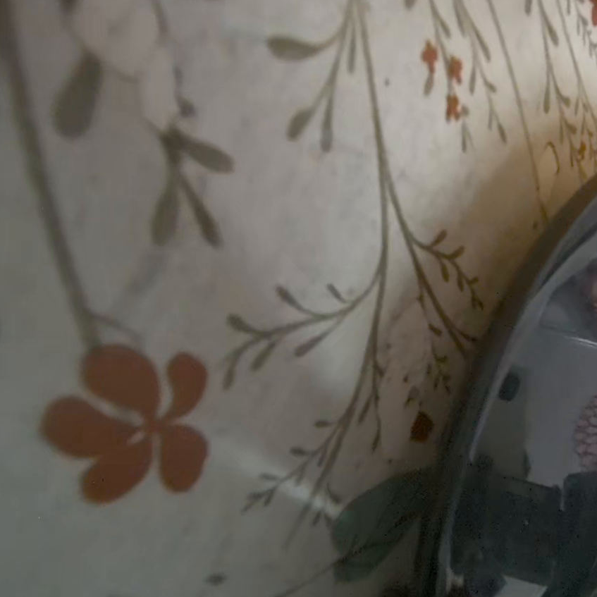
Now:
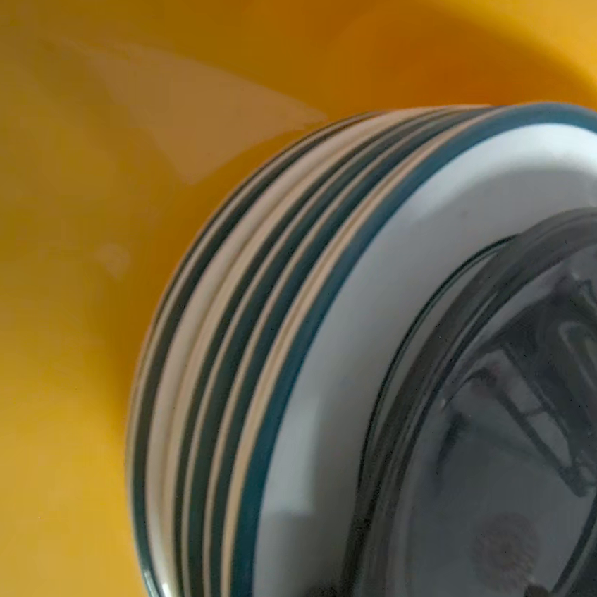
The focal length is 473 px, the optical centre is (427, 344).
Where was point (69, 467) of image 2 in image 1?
out of view
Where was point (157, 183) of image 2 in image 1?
out of view
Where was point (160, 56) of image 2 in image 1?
out of view
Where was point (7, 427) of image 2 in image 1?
out of view
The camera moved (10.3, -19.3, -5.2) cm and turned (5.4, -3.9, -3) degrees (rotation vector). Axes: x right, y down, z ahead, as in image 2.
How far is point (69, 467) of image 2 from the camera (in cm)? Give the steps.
In image 1: out of view, so can't triangulate
Depth ~ 11.1 cm
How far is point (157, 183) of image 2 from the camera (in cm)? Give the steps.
In image 1: out of view, so can't triangulate
Depth ~ 11.3 cm
